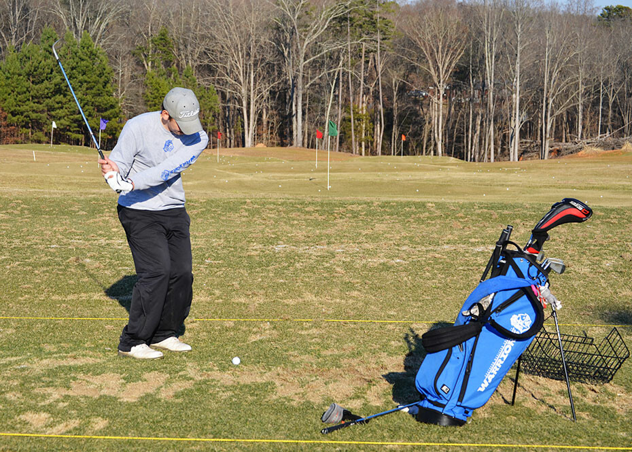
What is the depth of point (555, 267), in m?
4.48
